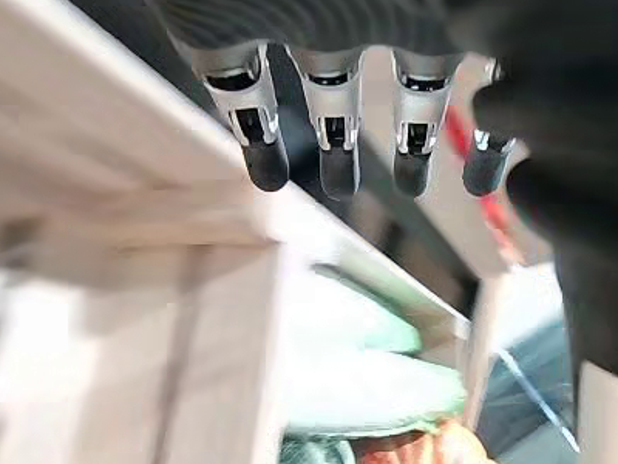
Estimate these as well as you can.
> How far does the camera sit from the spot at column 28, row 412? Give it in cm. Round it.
about 29 centimetres
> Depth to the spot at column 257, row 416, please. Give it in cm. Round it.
about 27 centimetres
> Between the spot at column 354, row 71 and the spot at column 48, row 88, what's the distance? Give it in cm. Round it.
about 14 centimetres
